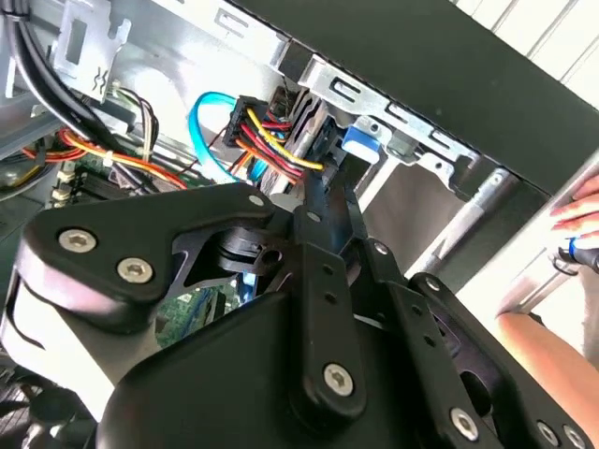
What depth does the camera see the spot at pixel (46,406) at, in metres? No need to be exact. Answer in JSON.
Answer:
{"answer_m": 0.33}
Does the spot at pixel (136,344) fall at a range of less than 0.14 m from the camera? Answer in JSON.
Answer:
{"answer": true}
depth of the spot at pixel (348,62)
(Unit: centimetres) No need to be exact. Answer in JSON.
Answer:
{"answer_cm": 13}
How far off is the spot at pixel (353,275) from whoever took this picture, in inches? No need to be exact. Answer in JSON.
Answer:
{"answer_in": 5}
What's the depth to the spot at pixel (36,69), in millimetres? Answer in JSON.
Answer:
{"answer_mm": 175}
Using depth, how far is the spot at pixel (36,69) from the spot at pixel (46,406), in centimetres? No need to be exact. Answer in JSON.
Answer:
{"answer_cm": 30}
